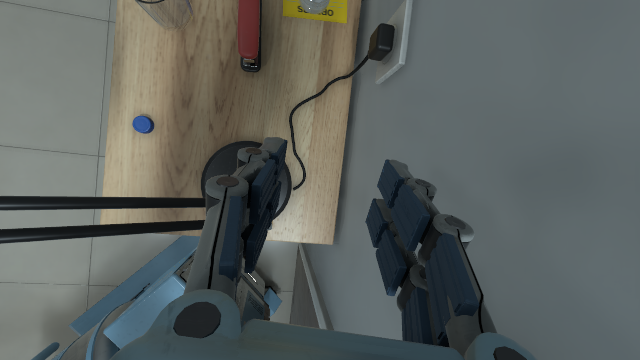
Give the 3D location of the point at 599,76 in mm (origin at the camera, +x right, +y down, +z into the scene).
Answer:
(132, -49, 121)

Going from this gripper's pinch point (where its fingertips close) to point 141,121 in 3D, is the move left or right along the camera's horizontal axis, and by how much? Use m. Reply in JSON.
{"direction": "left", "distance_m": 0.323}

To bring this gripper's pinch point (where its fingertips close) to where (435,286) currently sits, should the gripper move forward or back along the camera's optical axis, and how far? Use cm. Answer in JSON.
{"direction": "back", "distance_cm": 6.2}

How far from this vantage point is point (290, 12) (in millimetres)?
496

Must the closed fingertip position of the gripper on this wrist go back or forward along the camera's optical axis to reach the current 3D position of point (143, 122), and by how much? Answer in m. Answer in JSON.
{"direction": "forward", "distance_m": 0.308}

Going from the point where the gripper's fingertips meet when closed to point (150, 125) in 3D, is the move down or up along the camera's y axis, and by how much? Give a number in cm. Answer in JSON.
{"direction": "up", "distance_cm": 10.8}

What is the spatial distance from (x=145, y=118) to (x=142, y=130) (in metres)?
0.022

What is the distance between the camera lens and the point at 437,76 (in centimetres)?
25.1

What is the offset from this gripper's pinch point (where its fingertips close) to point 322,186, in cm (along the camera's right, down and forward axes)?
(0.0, 0.3, 38.1)

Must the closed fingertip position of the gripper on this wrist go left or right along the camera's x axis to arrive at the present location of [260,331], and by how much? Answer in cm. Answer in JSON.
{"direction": "left", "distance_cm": 1.7}

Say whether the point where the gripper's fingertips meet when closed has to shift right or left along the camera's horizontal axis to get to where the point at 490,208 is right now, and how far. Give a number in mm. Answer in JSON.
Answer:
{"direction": "right", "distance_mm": 110}

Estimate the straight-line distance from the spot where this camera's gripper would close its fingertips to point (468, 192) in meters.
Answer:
0.117

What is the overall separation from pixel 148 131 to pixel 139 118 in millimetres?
25

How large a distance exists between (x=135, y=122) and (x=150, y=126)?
0.025 m

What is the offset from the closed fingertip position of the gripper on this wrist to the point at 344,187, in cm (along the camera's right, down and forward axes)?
(4.7, 0.6, 39.8)

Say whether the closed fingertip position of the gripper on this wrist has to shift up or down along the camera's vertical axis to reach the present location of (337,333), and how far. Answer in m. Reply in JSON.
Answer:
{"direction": "down", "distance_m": 0.022}

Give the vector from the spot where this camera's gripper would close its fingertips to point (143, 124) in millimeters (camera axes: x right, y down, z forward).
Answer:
(-320, -109, 308)

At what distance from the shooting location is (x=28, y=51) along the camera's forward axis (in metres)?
1.101

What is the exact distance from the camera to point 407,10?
1.042ft

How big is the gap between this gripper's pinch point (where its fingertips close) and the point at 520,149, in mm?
121
